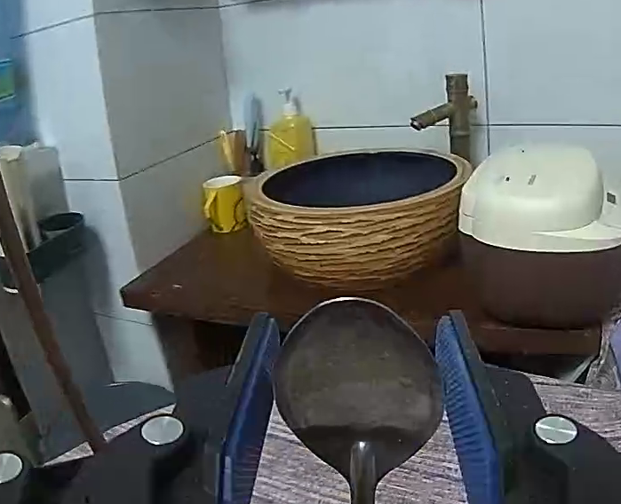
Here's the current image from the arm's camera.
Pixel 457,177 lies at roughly 838 mm from the camera.
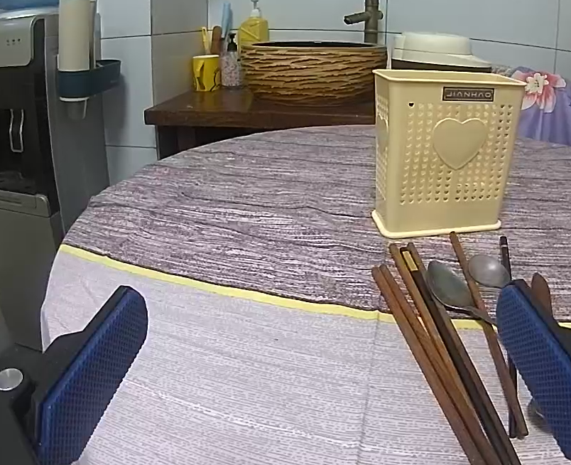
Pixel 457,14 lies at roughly 1171 mm from the camera.
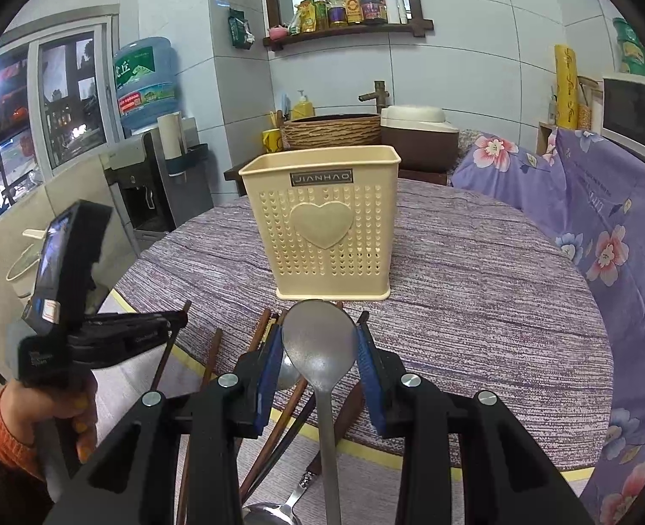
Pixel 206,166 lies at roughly 1008 mm from the camera.
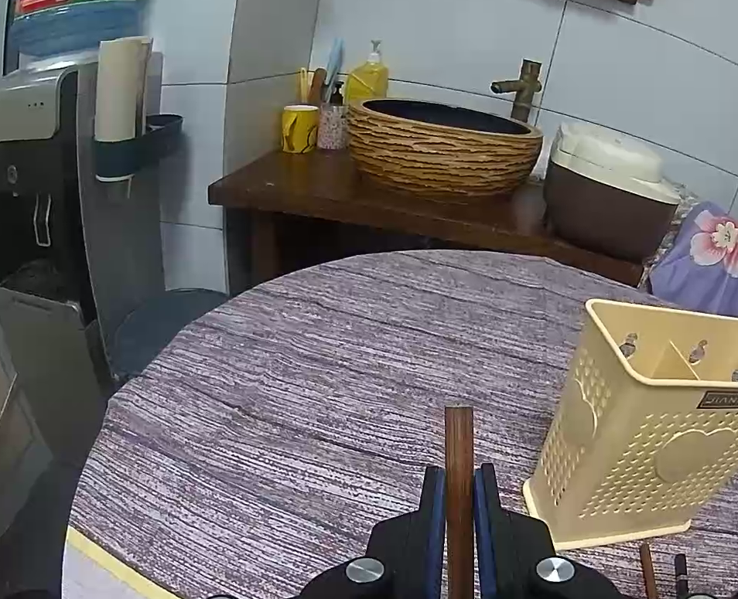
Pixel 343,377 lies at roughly 403 mm from the camera.
